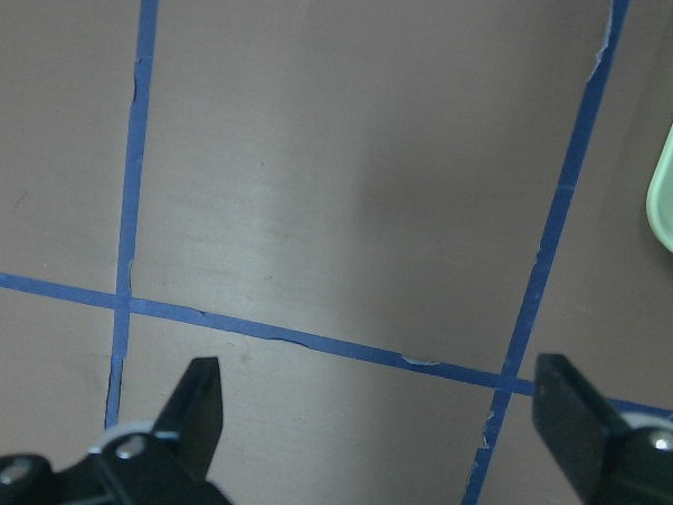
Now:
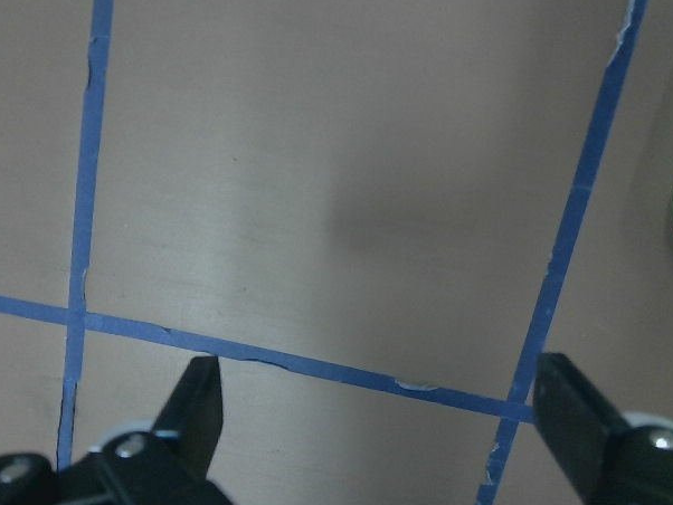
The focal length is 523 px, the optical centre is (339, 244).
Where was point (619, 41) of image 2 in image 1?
[598, 60]
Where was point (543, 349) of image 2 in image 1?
[532, 329]
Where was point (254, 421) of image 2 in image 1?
[278, 393]
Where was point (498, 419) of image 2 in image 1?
[492, 390]
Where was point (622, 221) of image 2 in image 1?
[601, 217]
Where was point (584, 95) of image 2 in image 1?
[567, 107]
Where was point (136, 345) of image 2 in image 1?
[175, 326]
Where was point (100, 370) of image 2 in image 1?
[143, 348]
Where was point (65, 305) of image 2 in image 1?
[113, 291]
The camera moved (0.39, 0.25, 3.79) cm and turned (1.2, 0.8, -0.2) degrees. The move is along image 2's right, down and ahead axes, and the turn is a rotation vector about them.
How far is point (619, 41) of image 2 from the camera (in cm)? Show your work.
In image 1: (598, 60)
Lens distortion: small
With the camera's turn undone = (598, 60) rotated by (-1.2, -0.8, 0.2) degrees = (588, 74)
Parallax in y = 74 - 41 = 33 px
Pixels from centre = 74 - 244 = -170 px
Depth = (focal length · move down - pixels from centre · move ahead) / parallax = (523 · 0.25 - (-170) · 3.79) / 33 = (130.75 - (-644.3)) / 33 = 775.05 / 33 = 23.5 cm
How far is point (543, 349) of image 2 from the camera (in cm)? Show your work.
In image 1: (532, 329)
Lens distortion: small
With the camera's turn undone = (532, 329) rotated by (-1.2, -0.8, 0.2) degrees = (524, 340)
Parallax in x = 524 - 543 = -19 px
Pixels from centre = 524 - 339 = 185 px
Depth = (focal length · move right - pixels from centre · move ahead) / parallax = (523 · 0.39 - 185 · 3.79) / (-19) = (203.97 - 701.15) / (-19) = -497.18 / (-19) = 26.2 cm
